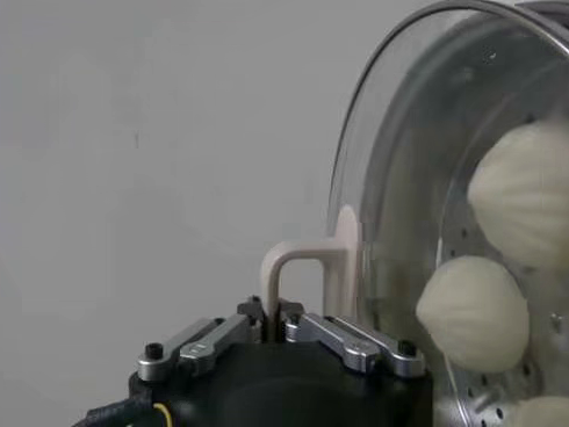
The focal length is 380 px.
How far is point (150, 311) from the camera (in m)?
0.494
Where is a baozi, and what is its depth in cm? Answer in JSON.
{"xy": [470, 310], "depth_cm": 24.0}
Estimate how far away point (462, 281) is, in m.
0.251
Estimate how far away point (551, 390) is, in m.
0.221
